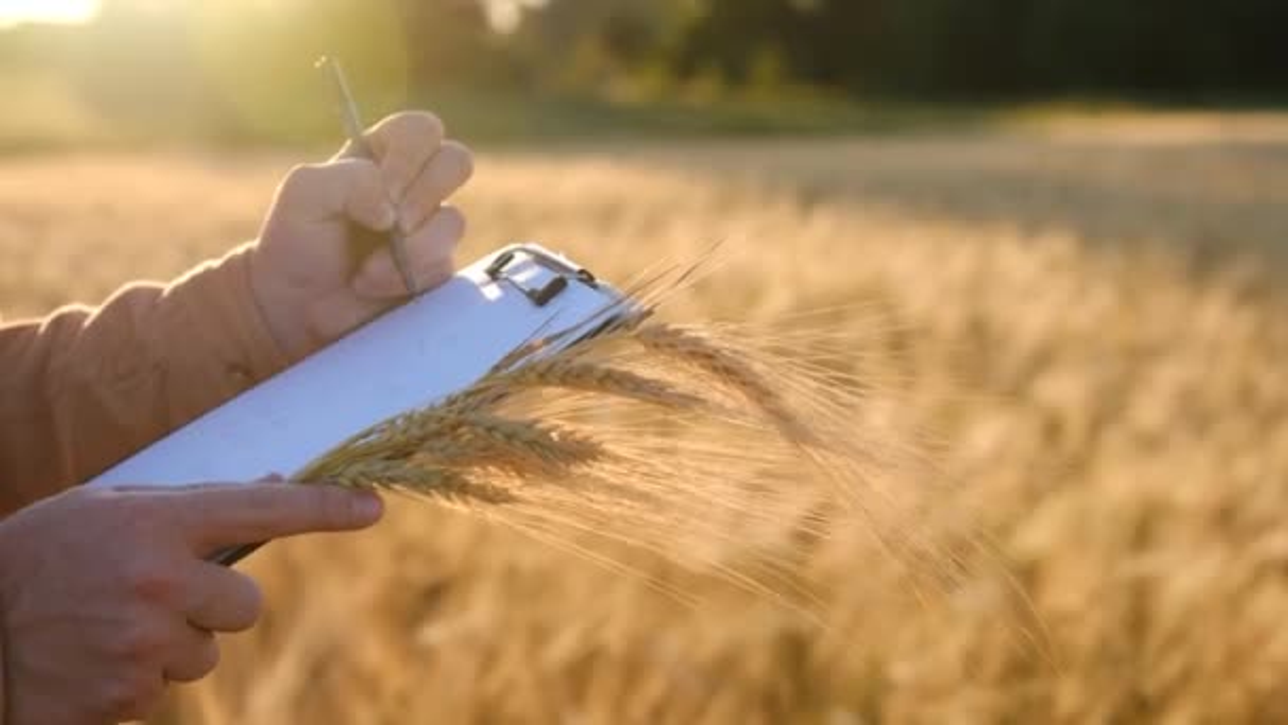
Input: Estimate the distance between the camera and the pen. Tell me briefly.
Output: Looks like 1.057 m.
